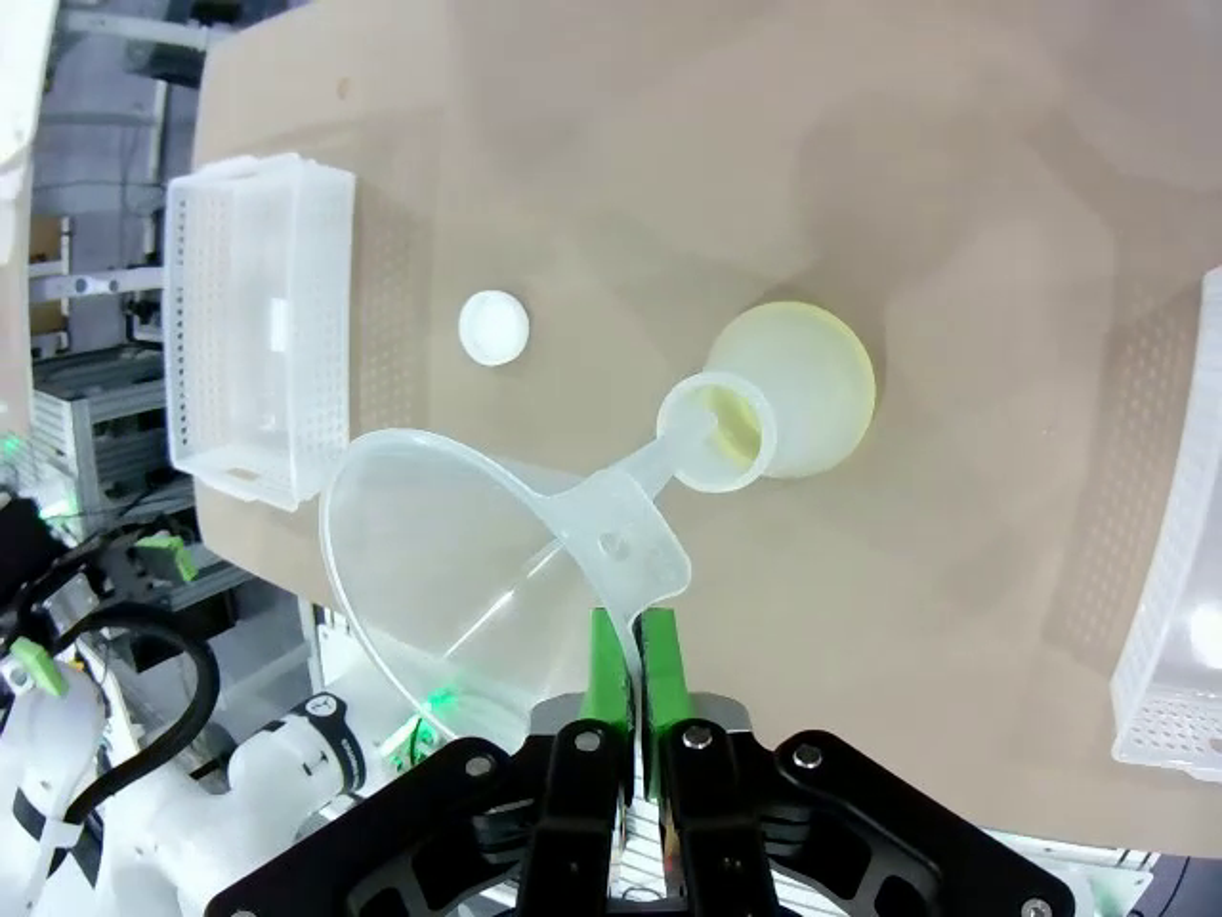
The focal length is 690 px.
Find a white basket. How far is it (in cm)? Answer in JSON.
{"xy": [260, 327], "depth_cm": 60.9}
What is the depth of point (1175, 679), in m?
0.333
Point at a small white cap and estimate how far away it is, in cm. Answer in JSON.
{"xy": [493, 327], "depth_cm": 48.6}
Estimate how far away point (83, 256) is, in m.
2.339
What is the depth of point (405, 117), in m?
0.487
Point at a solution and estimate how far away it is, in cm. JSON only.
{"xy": [823, 383], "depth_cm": 34.2}
